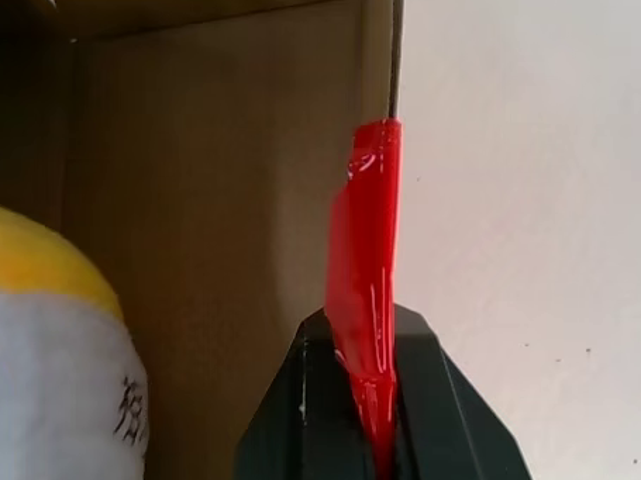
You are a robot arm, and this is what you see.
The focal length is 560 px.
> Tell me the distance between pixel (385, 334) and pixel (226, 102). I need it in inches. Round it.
4 in
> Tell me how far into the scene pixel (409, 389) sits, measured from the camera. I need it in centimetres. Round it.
6 cm
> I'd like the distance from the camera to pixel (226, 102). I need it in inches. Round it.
6 in
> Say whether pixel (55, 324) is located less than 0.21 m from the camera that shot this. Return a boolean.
true
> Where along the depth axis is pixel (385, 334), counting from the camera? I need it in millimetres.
63 mm
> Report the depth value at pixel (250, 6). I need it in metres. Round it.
0.16 m
